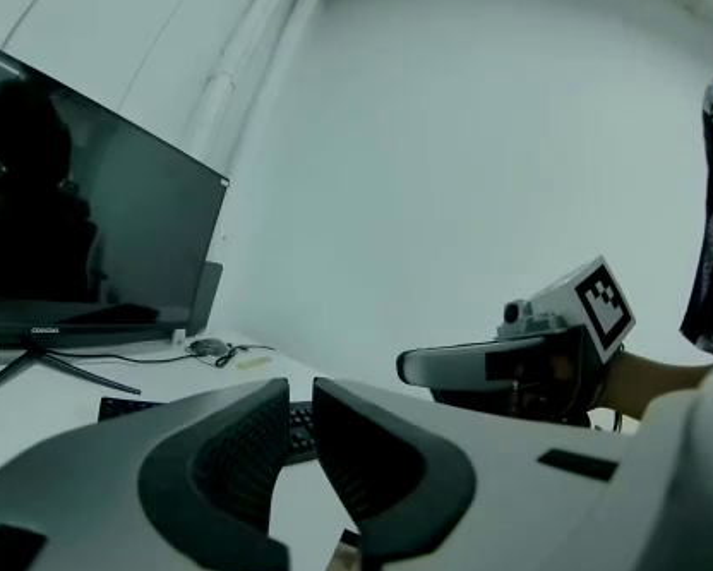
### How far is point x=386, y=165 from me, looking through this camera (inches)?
35.0 in.

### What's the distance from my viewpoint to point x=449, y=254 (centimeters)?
85.2 cm.

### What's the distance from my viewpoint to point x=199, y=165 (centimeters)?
42.9 cm.

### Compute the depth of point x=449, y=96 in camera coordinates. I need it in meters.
0.860 m.

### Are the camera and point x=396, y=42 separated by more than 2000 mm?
Nope.

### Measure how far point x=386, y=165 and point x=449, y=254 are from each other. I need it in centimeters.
38.4 cm.

